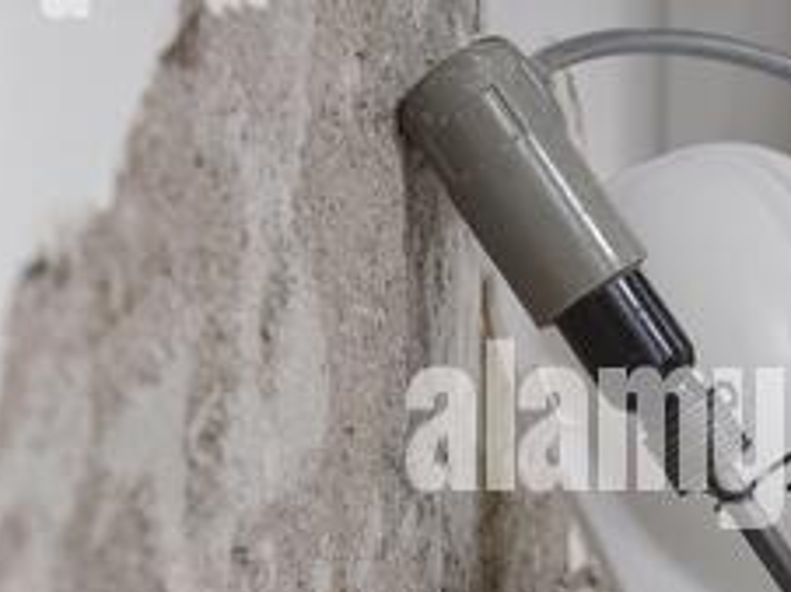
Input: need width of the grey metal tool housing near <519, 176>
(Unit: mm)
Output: 59 mm wide.
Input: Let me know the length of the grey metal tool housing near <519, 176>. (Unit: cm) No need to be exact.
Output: Around 12 cm long.
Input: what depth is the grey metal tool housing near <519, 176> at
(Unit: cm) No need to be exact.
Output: It's roughly 95 cm from the lens.
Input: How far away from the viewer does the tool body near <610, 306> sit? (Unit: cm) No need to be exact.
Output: I'd estimate 96 cm.
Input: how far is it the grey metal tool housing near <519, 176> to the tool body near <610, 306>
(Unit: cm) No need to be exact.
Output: They're about 7 cm apart.
